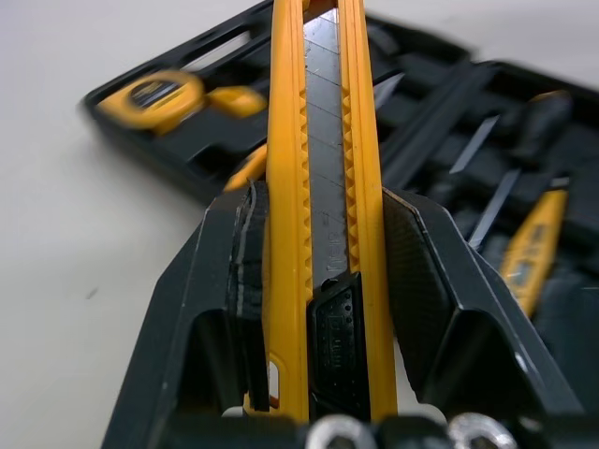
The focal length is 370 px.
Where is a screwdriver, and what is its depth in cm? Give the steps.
Location: (529, 256)
Edge pixels: (514, 234), (555, 249)
Size in the image = sqrt((555 - 514)^2 + (249 - 234)^2) = 44 px
Physical size ≈ 2.1 cm
Distance from the camera = focal length * physical size / size in the image = 370 * 2.1 / 44 = 17.7 cm
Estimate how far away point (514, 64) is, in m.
0.271
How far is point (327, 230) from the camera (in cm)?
9.2
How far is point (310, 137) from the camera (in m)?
0.102
